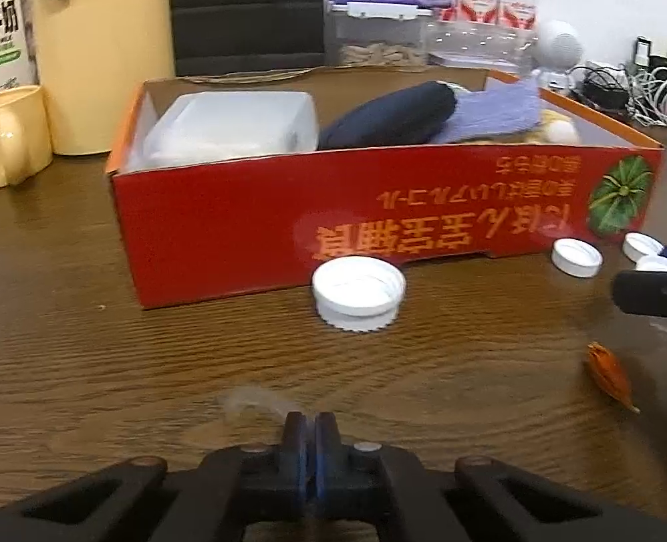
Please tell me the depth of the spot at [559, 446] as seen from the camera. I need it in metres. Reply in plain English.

The camera is separated from the spot at [559, 446] by 0.166 m.

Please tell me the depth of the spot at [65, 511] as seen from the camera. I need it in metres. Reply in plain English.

The camera is separated from the spot at [65, 511] by 0.070 m.

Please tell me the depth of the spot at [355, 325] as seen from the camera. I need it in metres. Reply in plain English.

The camera is separated from the spot at [355, 325] by 0.217 m.

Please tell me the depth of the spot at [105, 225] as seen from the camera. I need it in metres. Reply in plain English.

The camera is separated from the spot at [105, 225] by 0.304 m.

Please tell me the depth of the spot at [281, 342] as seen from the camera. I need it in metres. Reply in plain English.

The camera is separated from the spot at [281, 342] by 0.213 m.

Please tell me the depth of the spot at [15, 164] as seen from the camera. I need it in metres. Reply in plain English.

The camera is separated from the spot at [15, 164] by 0.338 m.

